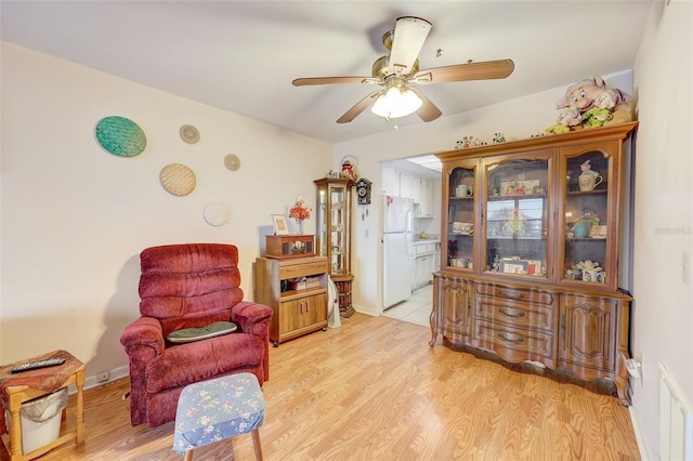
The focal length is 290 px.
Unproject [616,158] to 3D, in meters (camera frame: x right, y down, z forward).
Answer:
(1.93, -0.52, 2.04)

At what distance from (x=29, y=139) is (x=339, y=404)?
2849mm

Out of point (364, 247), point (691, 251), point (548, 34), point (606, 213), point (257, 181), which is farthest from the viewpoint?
point (364, 247)

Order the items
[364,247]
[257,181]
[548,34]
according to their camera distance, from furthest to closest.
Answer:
[364,247] > [257,181] > [548,34]

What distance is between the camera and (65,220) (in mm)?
2119

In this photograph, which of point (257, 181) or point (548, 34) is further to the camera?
point (257, 181)

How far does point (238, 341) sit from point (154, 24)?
2.07 meters

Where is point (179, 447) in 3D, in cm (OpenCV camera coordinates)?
(-69, 89, 117)

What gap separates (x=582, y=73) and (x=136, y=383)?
3807mm

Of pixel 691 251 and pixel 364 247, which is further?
pixel 364 247

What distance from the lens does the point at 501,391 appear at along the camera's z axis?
214cm

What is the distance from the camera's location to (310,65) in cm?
212

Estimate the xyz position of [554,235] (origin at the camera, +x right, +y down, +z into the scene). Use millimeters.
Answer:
(1684, 39, 2303)

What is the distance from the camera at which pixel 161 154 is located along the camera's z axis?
2568 millimetres

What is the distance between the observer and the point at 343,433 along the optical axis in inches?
68.1

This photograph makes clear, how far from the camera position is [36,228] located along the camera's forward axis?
2.01 metres

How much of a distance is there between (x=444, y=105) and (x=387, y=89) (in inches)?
51.0

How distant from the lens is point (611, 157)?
2.06 metres

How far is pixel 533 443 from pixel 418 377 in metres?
0.86

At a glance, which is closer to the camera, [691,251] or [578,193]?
[691,251]

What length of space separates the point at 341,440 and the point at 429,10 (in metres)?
2.49

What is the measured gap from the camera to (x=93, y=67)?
218cm

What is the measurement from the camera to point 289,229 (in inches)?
142
